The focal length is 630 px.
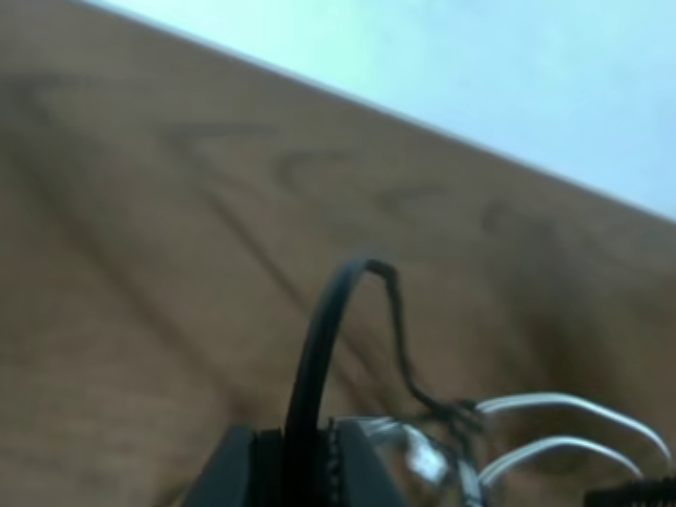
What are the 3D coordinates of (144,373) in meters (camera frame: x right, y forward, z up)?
(-0.120, 0.381, -0.074)

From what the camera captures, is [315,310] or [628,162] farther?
[628,162]

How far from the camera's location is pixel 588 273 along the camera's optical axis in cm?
71.7

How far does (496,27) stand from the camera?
53.1 cm

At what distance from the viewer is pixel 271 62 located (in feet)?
1.780

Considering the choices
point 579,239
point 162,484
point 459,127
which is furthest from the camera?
point 579,239

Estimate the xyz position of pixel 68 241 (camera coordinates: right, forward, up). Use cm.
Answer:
(-17.1, 38.4, 0.8)

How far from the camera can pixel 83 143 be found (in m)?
0.416

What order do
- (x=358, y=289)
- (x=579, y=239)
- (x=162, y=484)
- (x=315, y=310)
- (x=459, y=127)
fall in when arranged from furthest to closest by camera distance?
(x=579, y=239) > (x=459, y=127) > (x=358, y=289) > (x=315, y=310) > (x=162, y=484)

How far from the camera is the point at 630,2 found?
0.521 m

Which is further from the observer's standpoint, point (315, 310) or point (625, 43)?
point (625, 43)

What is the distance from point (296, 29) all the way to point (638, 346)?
1.679 ft

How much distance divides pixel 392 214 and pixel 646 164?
369 mm

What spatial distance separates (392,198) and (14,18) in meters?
0.339

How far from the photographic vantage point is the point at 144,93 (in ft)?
1.513

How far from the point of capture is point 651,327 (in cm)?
75.1

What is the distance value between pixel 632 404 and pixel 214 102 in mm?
521

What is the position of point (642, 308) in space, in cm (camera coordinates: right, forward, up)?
(35.7, 75.7, -6.4)

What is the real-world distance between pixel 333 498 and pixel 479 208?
597 mm

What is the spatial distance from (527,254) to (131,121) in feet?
1.383

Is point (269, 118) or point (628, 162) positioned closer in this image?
point (269, 118)

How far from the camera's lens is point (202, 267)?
1.424ft

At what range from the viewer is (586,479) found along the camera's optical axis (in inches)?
22.88
